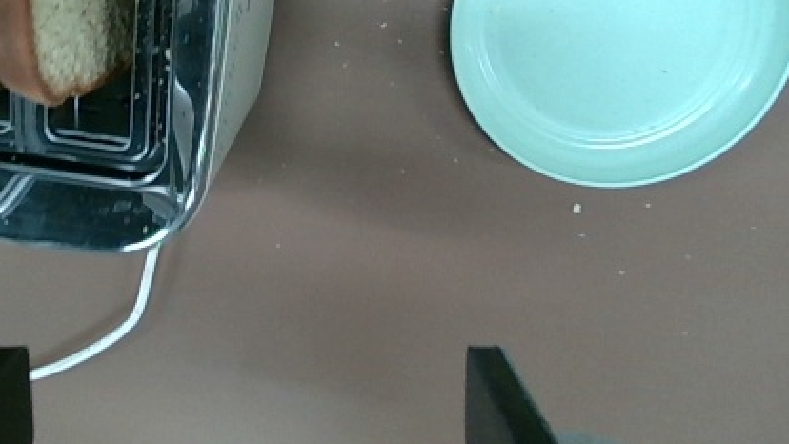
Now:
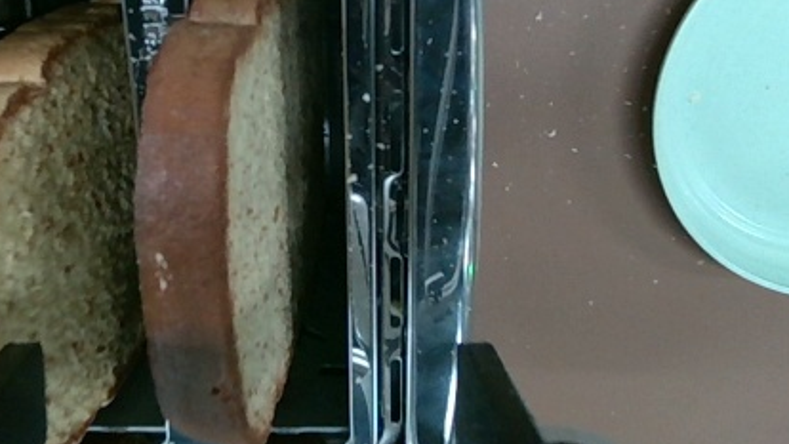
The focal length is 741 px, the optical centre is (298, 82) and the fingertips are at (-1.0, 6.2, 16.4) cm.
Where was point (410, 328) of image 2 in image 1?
[171, 63]
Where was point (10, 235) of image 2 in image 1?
out of view
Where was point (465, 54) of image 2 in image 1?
out of view
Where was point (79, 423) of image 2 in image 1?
out of view
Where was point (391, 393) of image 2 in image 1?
[160, 117]
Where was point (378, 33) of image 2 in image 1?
out of view
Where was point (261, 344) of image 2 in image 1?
[61, 36]
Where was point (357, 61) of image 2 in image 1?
out of view
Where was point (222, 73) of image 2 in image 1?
out of view
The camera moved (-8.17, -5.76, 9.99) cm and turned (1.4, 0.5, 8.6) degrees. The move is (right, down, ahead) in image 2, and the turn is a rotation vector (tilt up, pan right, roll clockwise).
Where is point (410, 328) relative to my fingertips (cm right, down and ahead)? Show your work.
Match in image 1: (171, 63)
Lens distortion: small
Without the rotation = (171, 63) rotated by (-1.4, -0.5, -8.6) degrees = (164, 101)
Disparity in x = 164 - 410 = -246 px
Pixels from centre = 164 - 298 = -134 px
Depth = (focal length * move right - pixels from centre * move ahead) / disparity = (741 * (-8.17) - (-134) * 9.99) / (-246) = (-6053.97 - (-1338.66)) / (-246) = -4715.31 / (-246) = 19.2 cm
Right of the camera = (x - centre x) * depth / focal length = (410 - 298) * 19.2 / 741 = 2.9 cm
Down from the camera = (y - centre y) * depth / focal length = (328 - 82) * 19.2 / 741 = 6.4 cm
Offset = (right, down, depth) - fingertips = (2.9, 6.4, 19.2) - (-1.0, 6.2, 16.4) = (3.9, 0.2, 2.8) cm
If I closed now, would that point be between the fingertips? no
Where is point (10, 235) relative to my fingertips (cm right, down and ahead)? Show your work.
Match in image 1: out of view, so can't triangulate
Depth ~ 15.8 cm
Right of the camera = (x - centre x) * depth / focal length = (10 - 298) * 15.8 / 741 = -6.1 cm
Down from the camera = (y - centre y) * depth / focal length = (235 - 82) * 15.8 / 741 = 3.3 cm
Offset = (right, down, depth) - fingertips = (-6.1, 3.3, 15.8) - (-1.0, 6.2, 16.4) = (-5.1, -2.9, -0.6) cm
If I closed now, would that point be between the fingertips? no
